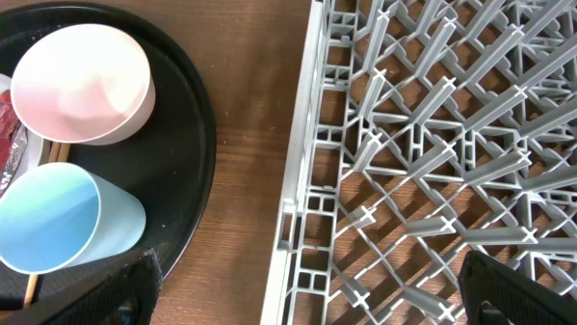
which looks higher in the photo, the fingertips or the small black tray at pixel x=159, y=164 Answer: The small black tray at pixel x=159, y=164.
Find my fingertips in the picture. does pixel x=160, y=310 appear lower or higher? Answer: Lower.
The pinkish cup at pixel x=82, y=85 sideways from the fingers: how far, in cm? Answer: Left: 24.0 cm.
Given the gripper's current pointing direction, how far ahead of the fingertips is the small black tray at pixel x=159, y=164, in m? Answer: 0.209 m.
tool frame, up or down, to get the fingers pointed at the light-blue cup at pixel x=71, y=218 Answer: Down.
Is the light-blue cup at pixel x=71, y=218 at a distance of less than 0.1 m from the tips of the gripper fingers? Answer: No.
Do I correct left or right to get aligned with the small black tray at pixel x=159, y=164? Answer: Left.
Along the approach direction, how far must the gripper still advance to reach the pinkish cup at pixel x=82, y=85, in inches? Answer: 10.1 in.
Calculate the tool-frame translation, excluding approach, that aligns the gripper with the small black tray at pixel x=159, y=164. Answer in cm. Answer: Left: 15.0 cm; down: 7.3 cm.
